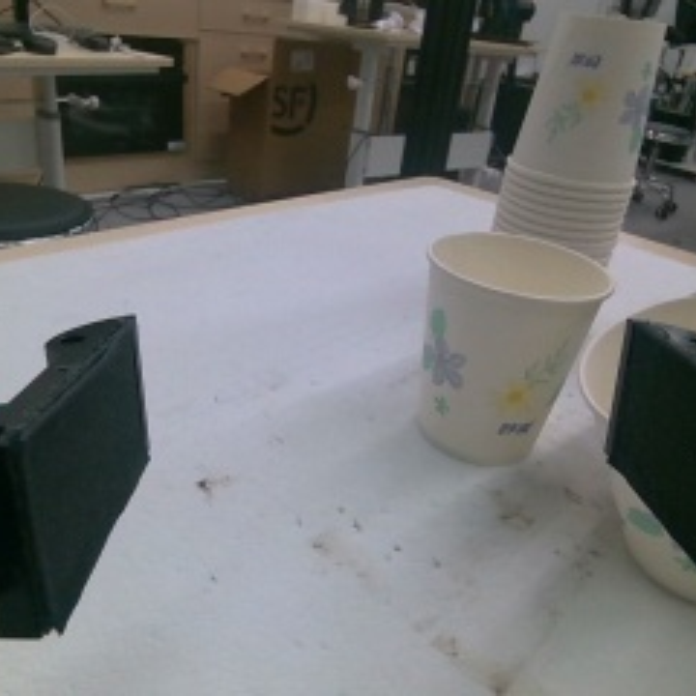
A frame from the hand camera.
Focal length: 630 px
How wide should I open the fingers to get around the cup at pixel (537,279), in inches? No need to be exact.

2

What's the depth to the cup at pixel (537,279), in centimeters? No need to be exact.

28

